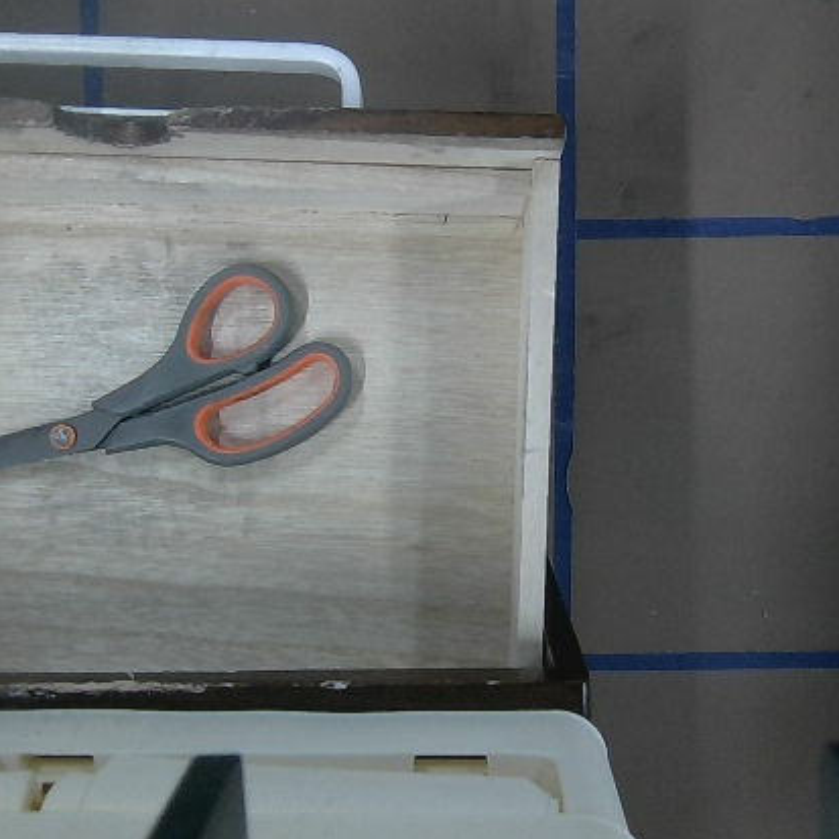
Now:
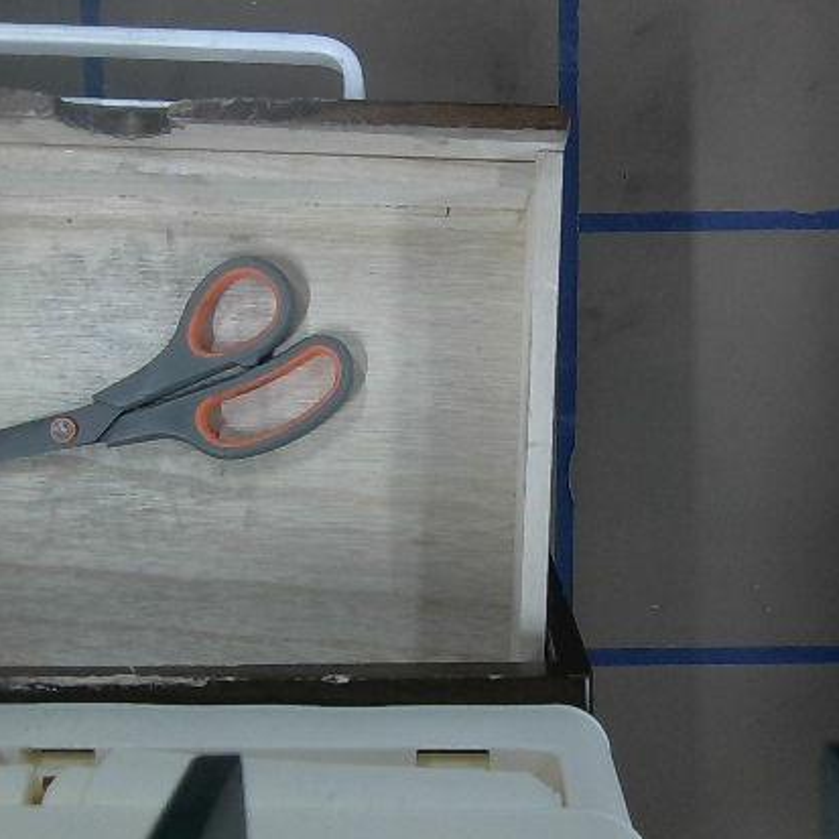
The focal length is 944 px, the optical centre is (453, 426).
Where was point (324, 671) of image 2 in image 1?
[322, 677]
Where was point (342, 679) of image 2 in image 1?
[340, 685]
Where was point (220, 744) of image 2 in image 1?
[218, 750]
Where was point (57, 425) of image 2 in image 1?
[57, 432]
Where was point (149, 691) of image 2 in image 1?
[147, 697]
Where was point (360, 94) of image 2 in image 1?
[358, 103]
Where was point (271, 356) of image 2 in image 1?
[269, 363]
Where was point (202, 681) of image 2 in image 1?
[200, 687]
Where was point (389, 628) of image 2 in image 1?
[387, 634]
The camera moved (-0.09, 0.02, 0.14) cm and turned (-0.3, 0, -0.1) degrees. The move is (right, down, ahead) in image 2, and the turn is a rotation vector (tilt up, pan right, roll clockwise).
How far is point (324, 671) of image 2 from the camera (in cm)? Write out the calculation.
Match in image 1: (322, 677)
Lens distortion: small
With the camera's turn undone = (322, 677) rotated by (0.3, 0, 0.1) degrees = (322, 671)
Disparity in x = 322 − 324 = -2 px, too small to triangulate
Estimated depth ≈ 30.8 cm
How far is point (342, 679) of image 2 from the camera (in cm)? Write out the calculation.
Match in image 1: (340, 685)
Lens distortion: small
With the camera's turn undone = (340, 685) rotated by (0.3, 0, 0.1) degrees = (340, 679)
Disparity in x = 340 − 342 = -2 px, too small to triangulate
Estimated depth ≈ 30.2 cm
